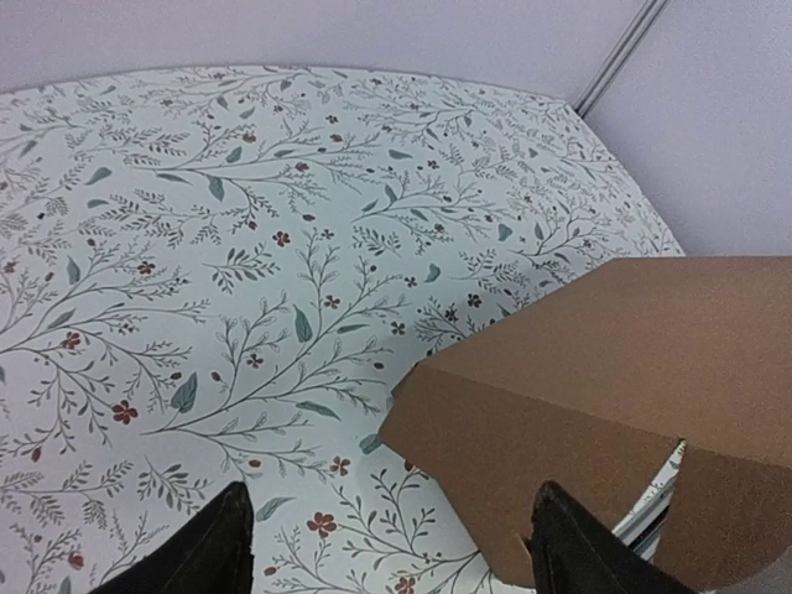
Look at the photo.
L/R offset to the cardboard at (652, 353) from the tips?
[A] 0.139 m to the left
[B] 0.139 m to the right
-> B
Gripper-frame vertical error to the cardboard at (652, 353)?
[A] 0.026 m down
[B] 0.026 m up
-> A
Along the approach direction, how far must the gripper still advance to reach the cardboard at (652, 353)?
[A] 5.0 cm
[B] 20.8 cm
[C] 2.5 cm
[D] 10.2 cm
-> D
